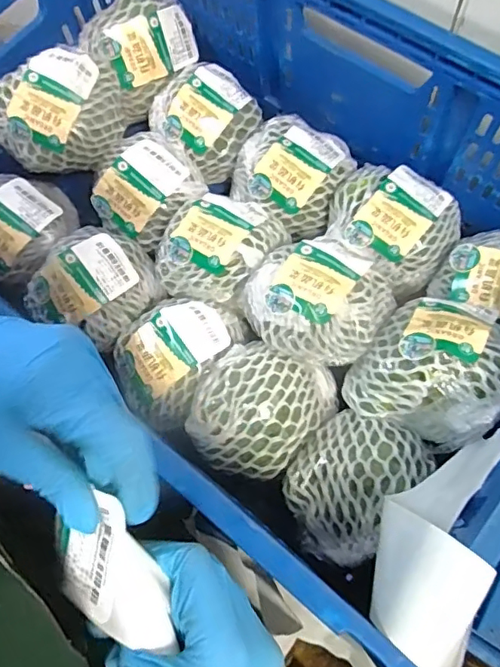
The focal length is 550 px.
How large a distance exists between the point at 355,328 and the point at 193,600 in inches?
10.25

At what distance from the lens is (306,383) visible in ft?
1.552

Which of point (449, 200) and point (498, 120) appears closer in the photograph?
point (498, 120)

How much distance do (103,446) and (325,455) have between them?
0.806 ft

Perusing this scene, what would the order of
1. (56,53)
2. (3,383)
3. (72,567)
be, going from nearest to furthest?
(3,383), (72,567), (56,53)

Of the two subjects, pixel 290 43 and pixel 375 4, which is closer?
pixel 375 4

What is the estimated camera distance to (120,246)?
1.736 feet

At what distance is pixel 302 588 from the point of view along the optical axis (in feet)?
0.976

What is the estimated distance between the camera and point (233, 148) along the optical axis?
22.94 inches

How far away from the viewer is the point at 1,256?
0.545 meters

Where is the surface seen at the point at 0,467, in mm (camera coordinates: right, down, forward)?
(-110, 59, 242)

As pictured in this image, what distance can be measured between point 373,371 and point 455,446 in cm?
8.6

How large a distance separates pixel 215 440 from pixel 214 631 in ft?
0.719

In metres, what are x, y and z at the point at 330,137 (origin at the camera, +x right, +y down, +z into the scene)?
(0.084, -0.204, 0.565)

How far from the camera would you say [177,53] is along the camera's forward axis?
0.605m

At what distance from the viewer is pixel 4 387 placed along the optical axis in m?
0.231

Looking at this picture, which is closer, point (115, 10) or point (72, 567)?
point (72, 567)

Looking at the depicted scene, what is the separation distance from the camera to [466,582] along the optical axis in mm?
292

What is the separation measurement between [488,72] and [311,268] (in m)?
0.202

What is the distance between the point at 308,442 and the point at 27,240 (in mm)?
338

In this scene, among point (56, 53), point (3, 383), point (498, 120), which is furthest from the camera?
point (56, 53)

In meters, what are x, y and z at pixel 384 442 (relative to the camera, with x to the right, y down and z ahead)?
(0.106, 0.085, 0.427)

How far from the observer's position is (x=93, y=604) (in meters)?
0.257
